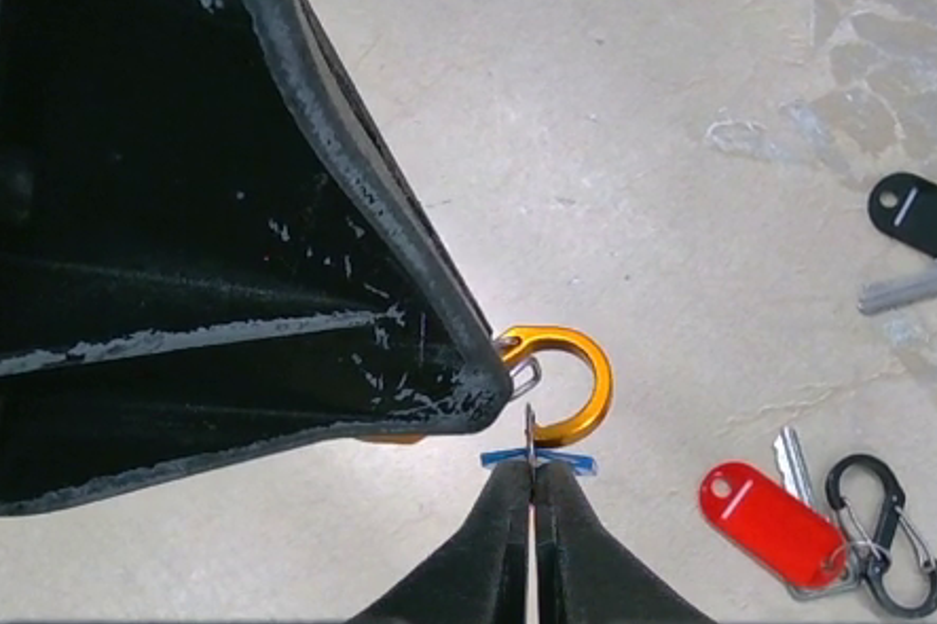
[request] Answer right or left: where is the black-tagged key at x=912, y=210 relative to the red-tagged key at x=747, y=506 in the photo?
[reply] right
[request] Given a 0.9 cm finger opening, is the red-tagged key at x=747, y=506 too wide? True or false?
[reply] true
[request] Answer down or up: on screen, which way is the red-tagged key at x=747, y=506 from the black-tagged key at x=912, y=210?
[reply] down
